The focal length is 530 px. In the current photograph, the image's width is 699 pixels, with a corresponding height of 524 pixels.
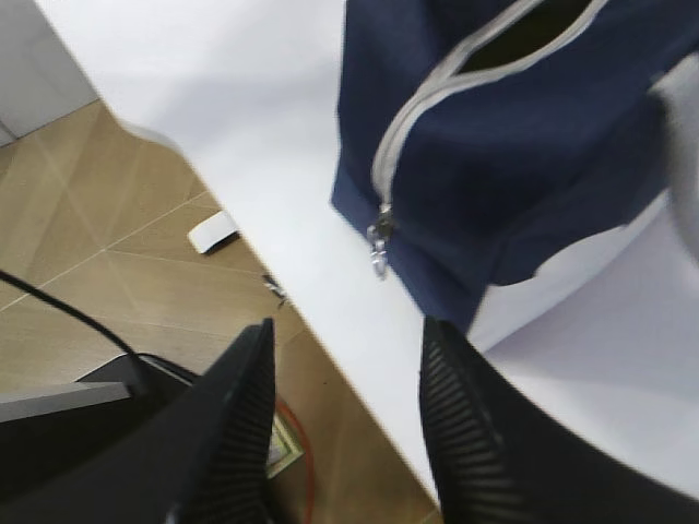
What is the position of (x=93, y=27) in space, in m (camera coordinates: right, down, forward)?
(-0.217, -0.180, 0.454)

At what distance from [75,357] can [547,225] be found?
1.093 m

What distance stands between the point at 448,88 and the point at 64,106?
1.372 m

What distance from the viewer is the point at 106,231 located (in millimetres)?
1189

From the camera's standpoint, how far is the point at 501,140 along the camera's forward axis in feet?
0.547

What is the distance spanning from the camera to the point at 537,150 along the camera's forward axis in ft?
0.546

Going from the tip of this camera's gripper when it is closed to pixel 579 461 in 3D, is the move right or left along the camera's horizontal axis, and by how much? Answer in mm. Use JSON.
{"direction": "right", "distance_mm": 30}

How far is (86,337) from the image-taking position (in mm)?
1086

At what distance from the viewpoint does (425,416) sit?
0.113m

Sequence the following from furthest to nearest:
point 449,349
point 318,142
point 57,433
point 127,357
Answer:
point 127,357 > point 57,433 > point 318,142 > point 449,349

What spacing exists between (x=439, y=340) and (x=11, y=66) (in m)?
1.353

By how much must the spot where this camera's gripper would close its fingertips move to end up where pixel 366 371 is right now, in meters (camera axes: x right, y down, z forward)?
(0.010, 0.054, 0.206)

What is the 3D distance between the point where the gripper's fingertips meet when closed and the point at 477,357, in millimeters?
34

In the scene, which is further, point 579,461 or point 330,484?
point 330,484

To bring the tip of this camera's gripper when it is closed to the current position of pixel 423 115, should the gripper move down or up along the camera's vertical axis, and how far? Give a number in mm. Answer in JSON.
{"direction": "up", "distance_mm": 67}

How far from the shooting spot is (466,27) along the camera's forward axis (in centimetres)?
20.2

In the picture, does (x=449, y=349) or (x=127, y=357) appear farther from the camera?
(x=127, y=357)

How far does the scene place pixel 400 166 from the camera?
191mm

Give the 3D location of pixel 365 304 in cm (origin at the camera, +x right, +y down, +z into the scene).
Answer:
(0.9, 4.0, 34.6)

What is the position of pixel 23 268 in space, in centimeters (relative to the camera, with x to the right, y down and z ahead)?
(-70.5, 5.6, 116.1)

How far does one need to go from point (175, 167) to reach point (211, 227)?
0.646 feet

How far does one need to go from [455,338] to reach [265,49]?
15.25 inches

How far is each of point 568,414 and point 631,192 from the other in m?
0.152

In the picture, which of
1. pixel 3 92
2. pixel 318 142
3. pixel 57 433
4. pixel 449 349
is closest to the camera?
pixel 449 349

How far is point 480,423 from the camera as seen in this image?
78mm

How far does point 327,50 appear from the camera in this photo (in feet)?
1.432

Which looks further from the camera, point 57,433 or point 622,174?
point 57,433
